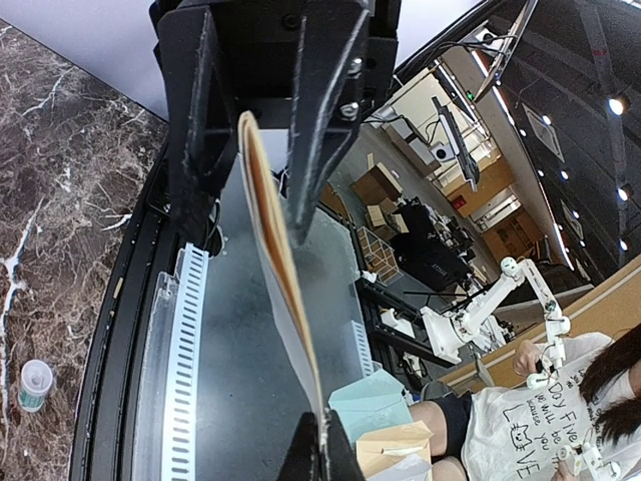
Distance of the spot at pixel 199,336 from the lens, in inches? 15.6 in
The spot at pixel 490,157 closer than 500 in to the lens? Yes
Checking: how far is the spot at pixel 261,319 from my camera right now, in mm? 496 mm
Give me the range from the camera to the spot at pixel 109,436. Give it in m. 0.245 m
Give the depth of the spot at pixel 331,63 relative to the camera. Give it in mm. 93 mm
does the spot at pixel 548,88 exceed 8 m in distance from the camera No
